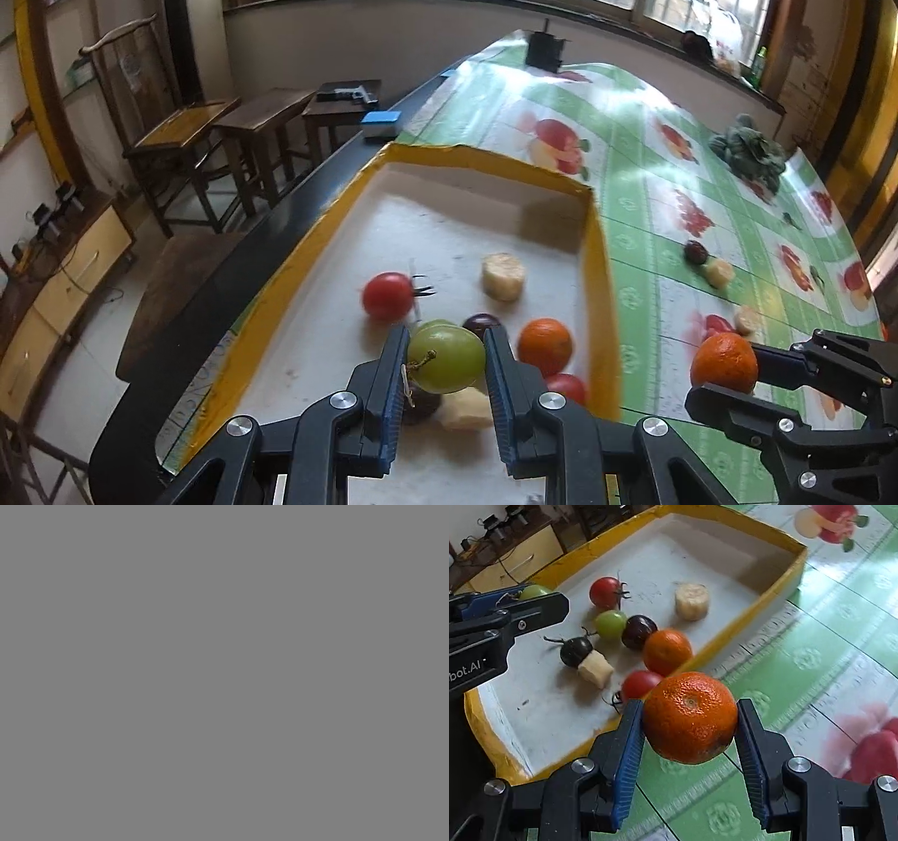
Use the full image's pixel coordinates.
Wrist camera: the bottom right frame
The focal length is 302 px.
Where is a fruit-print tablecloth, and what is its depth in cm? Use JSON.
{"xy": [852, 627], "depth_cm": 22.9}
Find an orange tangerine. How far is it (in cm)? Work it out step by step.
Location: (690, 717)
Edges: (643, 718), (737, 718)
Span in the image = 737 - 643 = 94 px
Actual span: about 3.4 cm
Distance = focal length * actual span / span in the image = 302 * 3.4 / 94 = 10.9 cm
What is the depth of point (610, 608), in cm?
27.7
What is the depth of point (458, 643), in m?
0.098
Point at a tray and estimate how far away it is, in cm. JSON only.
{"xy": [750, 617], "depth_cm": 21.0}
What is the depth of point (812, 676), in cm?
20.8
